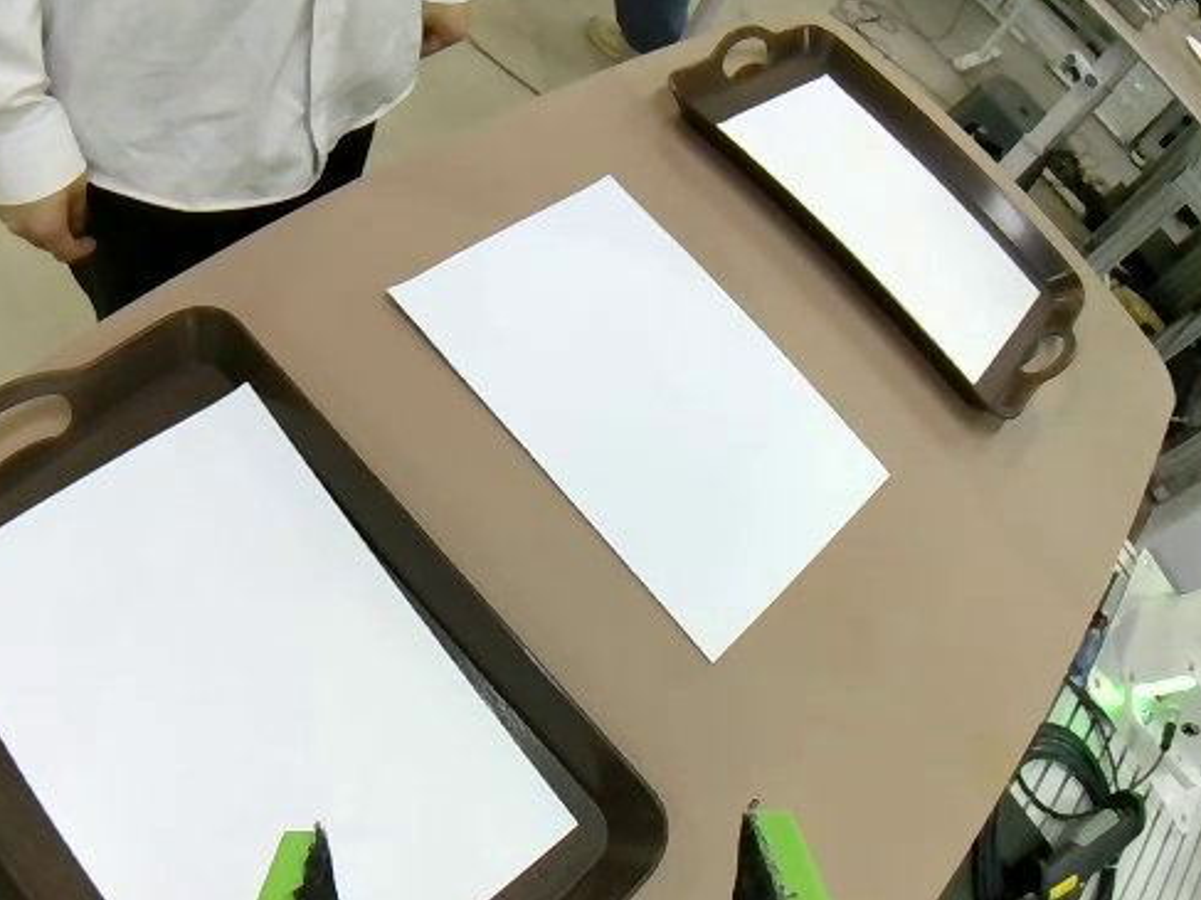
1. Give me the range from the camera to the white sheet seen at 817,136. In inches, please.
27.2 inches
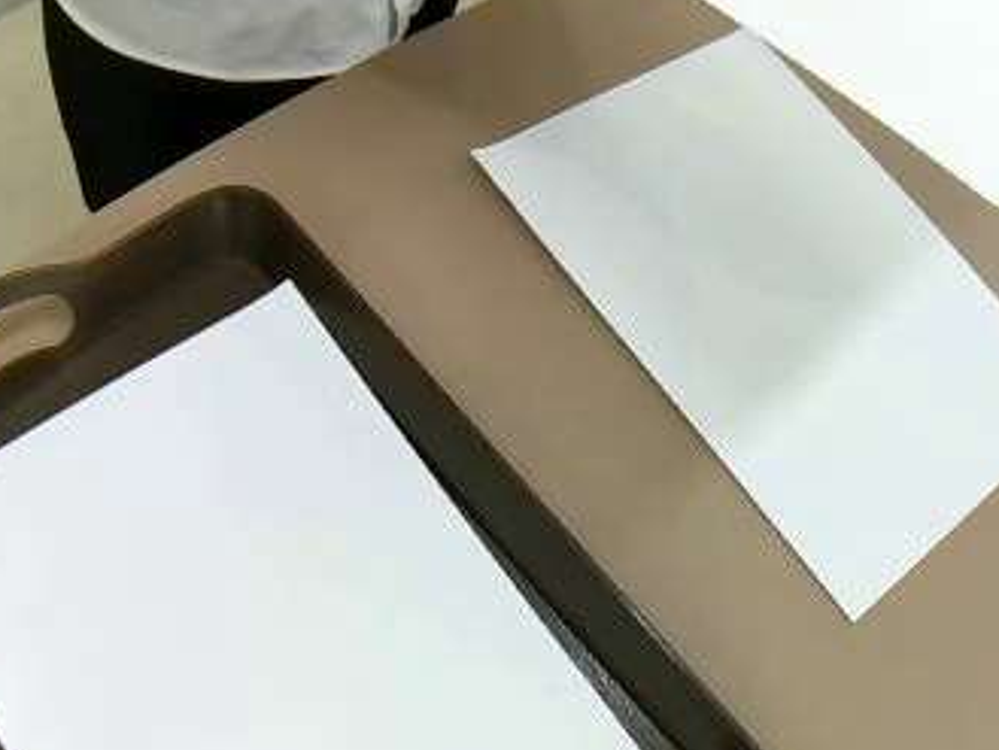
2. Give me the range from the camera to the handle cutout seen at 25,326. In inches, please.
17.3 inches
